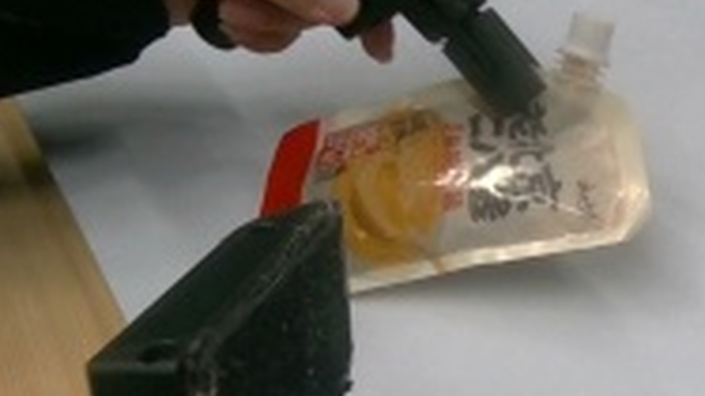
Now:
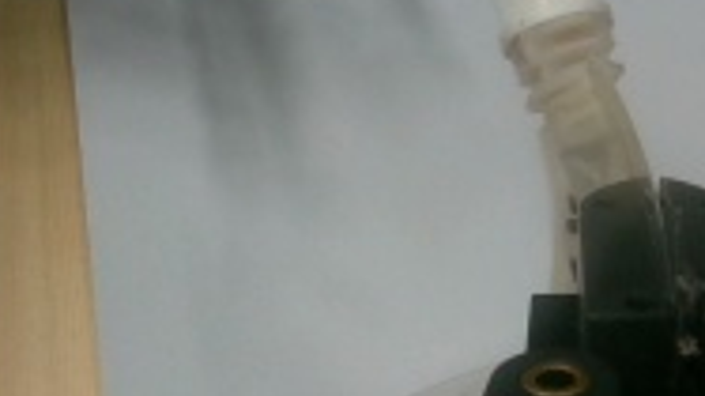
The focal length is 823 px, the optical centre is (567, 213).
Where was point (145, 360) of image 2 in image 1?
out of view
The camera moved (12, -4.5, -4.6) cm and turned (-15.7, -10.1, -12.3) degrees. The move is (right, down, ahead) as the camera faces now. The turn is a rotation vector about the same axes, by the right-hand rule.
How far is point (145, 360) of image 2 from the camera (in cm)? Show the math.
Same point in image 1: out of view, so can't triangulate
Depth ~ 32.4 cm
